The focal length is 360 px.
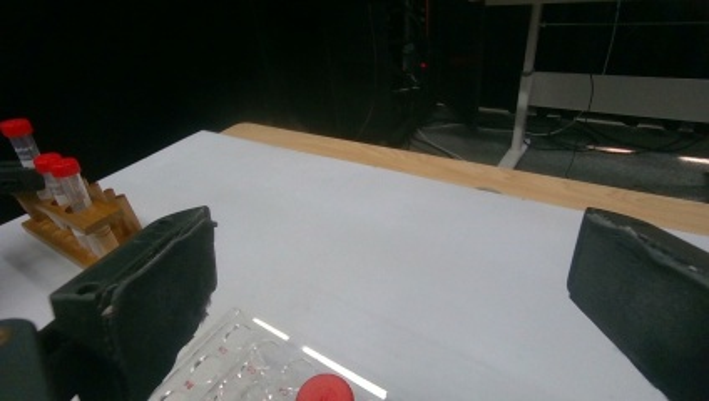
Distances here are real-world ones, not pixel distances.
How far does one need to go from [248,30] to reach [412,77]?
0.907m

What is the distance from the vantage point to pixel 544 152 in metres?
1.706

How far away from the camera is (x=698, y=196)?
1.326m

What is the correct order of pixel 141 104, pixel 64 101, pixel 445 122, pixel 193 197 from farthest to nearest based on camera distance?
pixel 445 122 → pixel 141 104 → pixel 64 101 → pixel 193 197

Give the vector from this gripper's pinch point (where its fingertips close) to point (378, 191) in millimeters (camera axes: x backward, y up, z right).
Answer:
(-354, 18, 23)

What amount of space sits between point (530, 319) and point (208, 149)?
56.1 centimetres

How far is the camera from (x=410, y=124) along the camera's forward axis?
6.525 ft

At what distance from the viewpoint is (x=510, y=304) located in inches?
11.87

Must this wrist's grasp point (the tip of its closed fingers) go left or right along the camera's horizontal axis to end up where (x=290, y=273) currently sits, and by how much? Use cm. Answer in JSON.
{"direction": "left", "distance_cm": 7.2}

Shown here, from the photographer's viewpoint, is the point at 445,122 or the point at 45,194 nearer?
the point at 45,194

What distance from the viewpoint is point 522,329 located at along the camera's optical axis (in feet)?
0.922

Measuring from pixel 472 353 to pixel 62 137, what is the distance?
1218mm

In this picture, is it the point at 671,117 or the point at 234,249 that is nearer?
the point at 234,249

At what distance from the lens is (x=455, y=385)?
0.251 metres

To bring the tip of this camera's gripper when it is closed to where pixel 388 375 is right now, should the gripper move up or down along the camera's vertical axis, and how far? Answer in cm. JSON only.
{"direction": "down", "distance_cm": 12.1}

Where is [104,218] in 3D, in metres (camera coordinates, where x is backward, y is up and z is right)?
(-0.325, -0.016, -0.224)

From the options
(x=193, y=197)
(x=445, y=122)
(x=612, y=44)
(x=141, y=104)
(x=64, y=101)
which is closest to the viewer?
(x=193, y=197)

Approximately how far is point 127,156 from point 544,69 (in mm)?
1774

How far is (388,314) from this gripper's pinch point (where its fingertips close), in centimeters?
21.5

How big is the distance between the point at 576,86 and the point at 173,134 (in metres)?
1.598

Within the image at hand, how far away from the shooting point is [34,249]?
440 mm

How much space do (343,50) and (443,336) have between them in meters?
1.456

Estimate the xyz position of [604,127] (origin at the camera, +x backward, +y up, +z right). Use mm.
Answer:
(-1840, 368, 1278)

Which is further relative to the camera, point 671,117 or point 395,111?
point 395,111

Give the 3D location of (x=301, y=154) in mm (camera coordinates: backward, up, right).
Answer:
(-580, 72, -83)

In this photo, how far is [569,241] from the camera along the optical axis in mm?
355

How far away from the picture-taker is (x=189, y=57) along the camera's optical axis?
4.286ft
